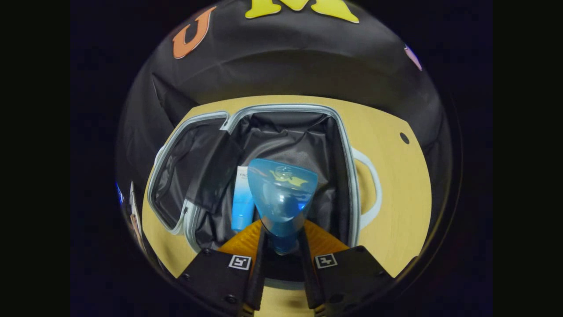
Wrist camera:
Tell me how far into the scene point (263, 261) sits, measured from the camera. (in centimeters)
8 cm.
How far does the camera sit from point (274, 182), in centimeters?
8 cm.
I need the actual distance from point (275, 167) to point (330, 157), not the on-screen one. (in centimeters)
22 cm.
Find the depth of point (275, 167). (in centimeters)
9 cm.
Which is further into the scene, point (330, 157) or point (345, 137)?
Point (330, 157).
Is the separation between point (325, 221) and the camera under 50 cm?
Yep.
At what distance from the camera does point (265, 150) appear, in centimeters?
32 cm.
